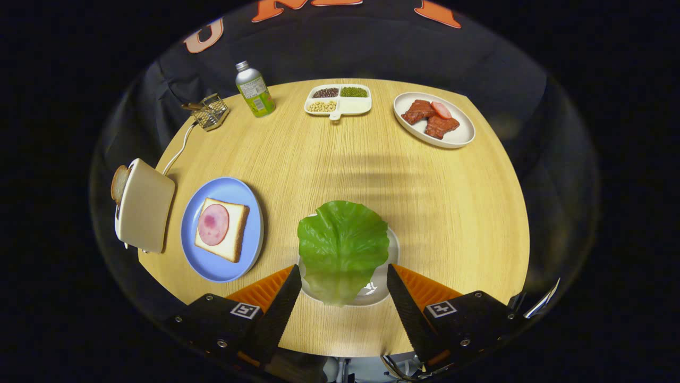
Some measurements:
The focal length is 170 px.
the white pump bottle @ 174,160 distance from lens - No white pump bottle in this image
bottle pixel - 254,90
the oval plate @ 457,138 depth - 32 cm
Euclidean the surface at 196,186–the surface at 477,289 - 64 cm
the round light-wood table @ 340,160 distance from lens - 31 cm
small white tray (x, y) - 392,249
